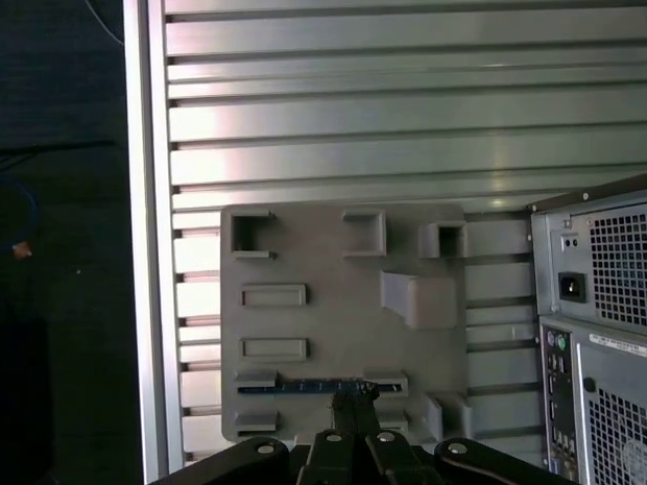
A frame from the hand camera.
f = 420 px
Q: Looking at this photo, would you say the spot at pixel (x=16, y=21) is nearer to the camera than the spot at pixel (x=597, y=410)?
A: no
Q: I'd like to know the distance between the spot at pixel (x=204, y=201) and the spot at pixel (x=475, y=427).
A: about 319mm
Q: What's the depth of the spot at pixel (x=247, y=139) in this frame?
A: about 377mm
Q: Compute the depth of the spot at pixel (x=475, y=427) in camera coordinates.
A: about 370mm
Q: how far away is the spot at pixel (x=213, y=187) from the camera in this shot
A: about 375mm
